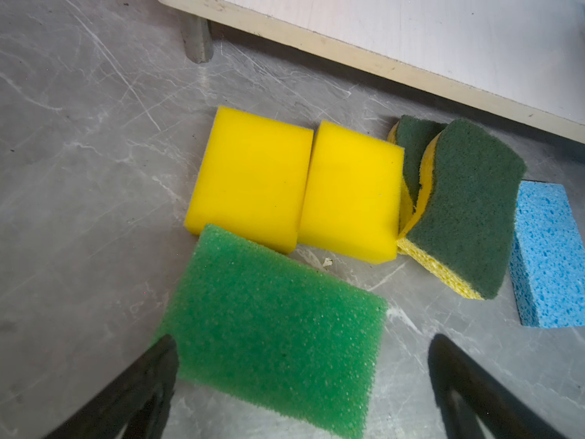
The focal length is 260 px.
Question: In image coordinates where y increases downward, which object has the smaller y value: the blue sponge located at [558, 297] or the metal post located at [193, 26]?
Answer: The metal post.

Question: From the camera's viewpoint, on which side of the blue sponge located at [558, 297] is the metal post located at [193, 26] not located: right or left?
Answer: Right.

Question: With depth measured from the camera, does `depth(the green sponge located at [276, 331]) > depth(the blue sponge located at [558, 297])` hold?
Answer: No.

Question: If the blue sponge located at [558, 297] and the metal post located at [193, 26] got mixed up and traded places, where would the metal post located at [193, 26] sit relative to the blue sponge located at [558, 297] afterward, right or left?
Answer: Right.

Question: For a time-of-flight sensor at the lens, would the blue sponge located at [558, 297] or the green sponge located at [276, 331] return its echo earlier? Answer the green sponge located at [276, 331] or the blue sponge located at [558, 297].
Answer: The green sponge.

